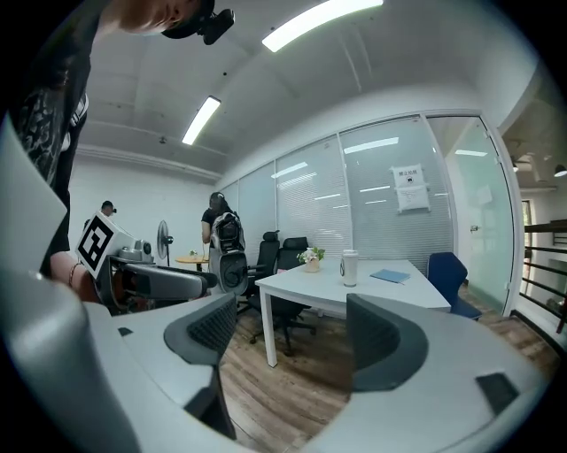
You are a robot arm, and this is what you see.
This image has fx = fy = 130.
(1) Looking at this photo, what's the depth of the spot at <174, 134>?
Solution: 2.32 m
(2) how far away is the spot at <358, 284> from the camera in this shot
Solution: 0.69 m
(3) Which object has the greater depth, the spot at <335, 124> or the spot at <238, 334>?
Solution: the spot at <335, 124>
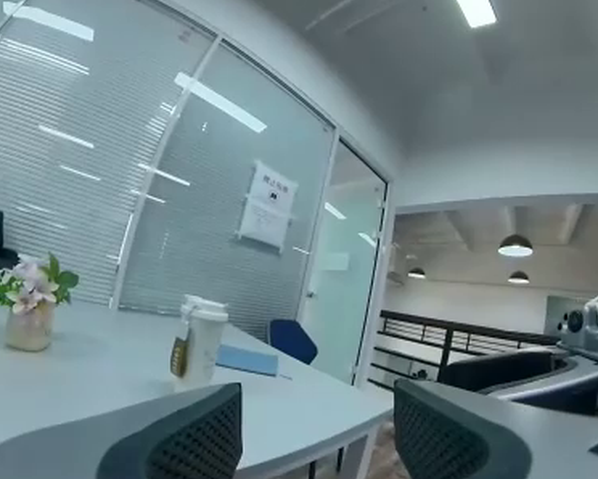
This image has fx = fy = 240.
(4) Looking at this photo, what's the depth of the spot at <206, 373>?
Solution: 0.40 m
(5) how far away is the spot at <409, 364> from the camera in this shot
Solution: 2.47 m
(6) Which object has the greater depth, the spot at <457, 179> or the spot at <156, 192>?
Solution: the spot at <457, 179>
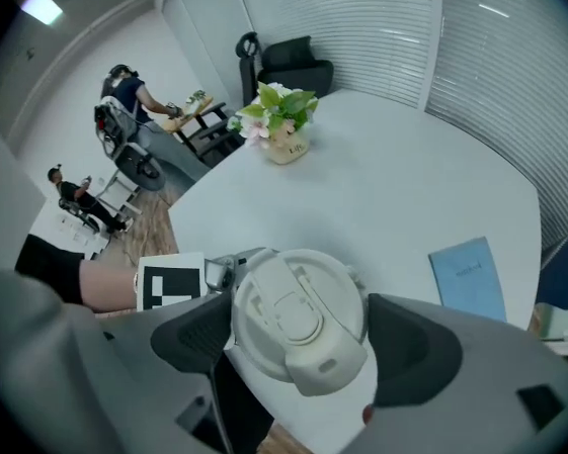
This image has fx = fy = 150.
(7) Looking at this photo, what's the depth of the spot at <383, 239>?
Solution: 0.26 m
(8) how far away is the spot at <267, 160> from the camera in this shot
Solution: 0.46 m
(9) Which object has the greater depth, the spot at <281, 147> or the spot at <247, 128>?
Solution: the spot at <281, 147>
